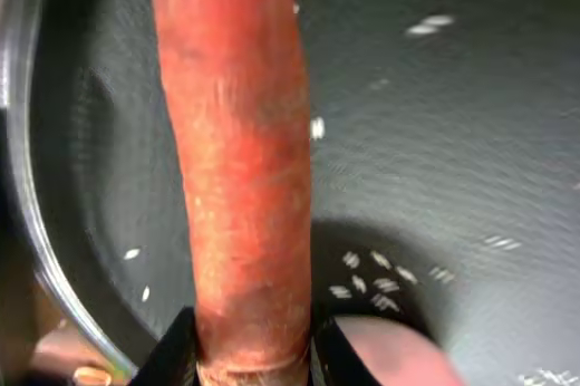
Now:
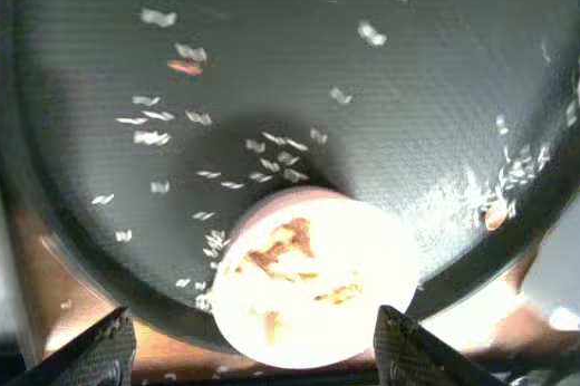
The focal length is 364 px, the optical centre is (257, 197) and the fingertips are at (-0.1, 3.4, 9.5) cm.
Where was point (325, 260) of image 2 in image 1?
out of view
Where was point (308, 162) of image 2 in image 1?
[409, 294]
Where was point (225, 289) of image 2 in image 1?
out of view
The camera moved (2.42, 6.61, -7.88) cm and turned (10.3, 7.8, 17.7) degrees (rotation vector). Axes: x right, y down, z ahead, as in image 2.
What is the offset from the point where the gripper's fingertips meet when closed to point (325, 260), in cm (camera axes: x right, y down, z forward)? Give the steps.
Match in image 1: out of view, so can't triangulate
Depth ≈ 23.0 cm
Right of the camera = (x − centre x) × depth ÷ focal length = (325 − 257) × 23.0 ÷ 364 = 4.3 cm
Down from the camera = (y − centre y) × depth ÷ focal length = (260 − 197) × 23.0 ÷ 364 = 4.0 cm
From the fingertips = (right, down, depth) − fingertips = (4.3, 4.0, 23.0) − (-0.1, 3.4, 9.5) = (4.4, 0.6, 13.5) cm
If I closed now, would that point be between the fingertips? no
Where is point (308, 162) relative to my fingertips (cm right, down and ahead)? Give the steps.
Match in image 1: (409, 294)
Lens distortion: small
Without the rotation = (409, 294) rotated by (-10.3, -7.8, -17.7) degrees = (392, 315)
Parallax in y = 315 − 162 = 153 px
Pixels from centre = 315 − 197 = 118 px
Depth = (focal length × move down − pixels from centre × move ahead) ÷ parallax = (364 × 6.61 − 118 × (-7.88)) ÷ 153 = (2406.04 − (-929.84)) ÷ 153 = 3335.88 ÷ 153 = 21.8 cm
Right of the camera = (x − centre x) × depth ÷ focal length = (308 − 257) × 21.8 ÷ 364 = 3.1 cm
Down from the camera = (y − centre y) × depth ÷ focal length = (162 − 197) × 21.8 ÷ 364 = -2.1 cm
From the fingertips = (right, down, depth) − fingertips = (3.1, -2.1, 21.8) − (-0.1, 3.4, 9.5) = (3.2, -5.5, 12.3) cm
If I closed now, would that point be between the fingertips? no
